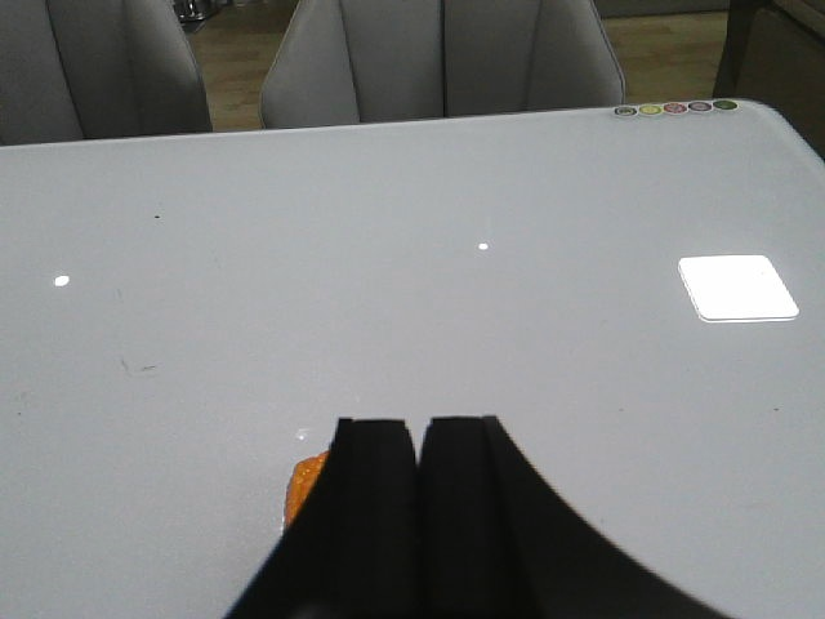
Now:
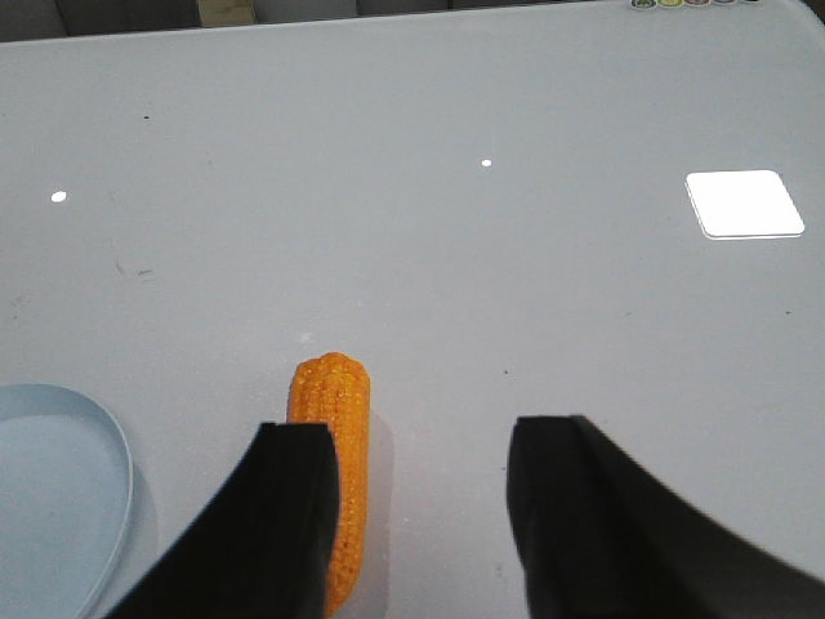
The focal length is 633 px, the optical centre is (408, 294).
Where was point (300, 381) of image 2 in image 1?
[299, 480]
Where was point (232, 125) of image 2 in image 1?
[238, 222]
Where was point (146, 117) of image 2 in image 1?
[156, 217]
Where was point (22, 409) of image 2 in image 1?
[20, 509]
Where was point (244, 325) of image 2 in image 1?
[245, 418]
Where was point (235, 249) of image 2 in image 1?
[238, 341]
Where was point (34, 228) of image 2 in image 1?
[41, 325]
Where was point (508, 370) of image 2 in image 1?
hidden
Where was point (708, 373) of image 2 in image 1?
[713, 459]
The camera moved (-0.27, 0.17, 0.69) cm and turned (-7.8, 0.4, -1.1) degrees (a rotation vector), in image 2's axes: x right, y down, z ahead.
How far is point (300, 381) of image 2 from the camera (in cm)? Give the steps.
In image 1: (299, 480)
Lens distortion: small
With the camera's turn undone = (299, 480) rotated by (7.8, -0.4, 1.1) degrees = (295, 388)
Parallax in y = 388 - 381 = 7 px, too small to triangulate
Estimated depth ~ 35.9 cm
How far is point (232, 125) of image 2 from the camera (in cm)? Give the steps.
In image 1: (238, 222)
Lens distortion: small
With the camera's turn undone = (238, 222) rotated by (7.8, -0.4, 1.1) degrees = (231, 129)
Parallax in y = 129 - 125 = 4 px, too small to triangulate
Estimated depth ~ 61.0 cm
